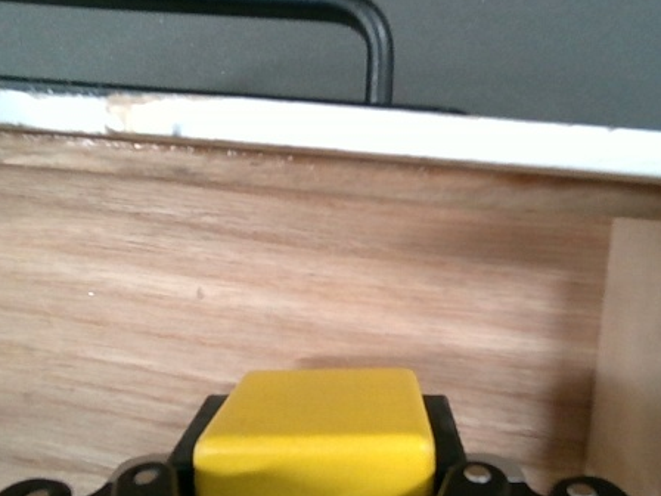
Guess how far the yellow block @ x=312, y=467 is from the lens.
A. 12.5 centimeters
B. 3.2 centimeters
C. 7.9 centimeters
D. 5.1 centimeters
A.
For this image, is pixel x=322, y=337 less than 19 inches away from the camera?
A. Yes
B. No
A.
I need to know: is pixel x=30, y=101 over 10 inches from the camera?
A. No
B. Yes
A.
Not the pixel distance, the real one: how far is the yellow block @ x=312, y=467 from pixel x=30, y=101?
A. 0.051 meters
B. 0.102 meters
B.
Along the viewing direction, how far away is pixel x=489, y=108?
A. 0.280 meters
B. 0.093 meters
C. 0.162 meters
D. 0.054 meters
A.
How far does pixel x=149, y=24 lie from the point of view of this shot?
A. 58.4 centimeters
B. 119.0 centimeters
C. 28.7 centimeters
C.
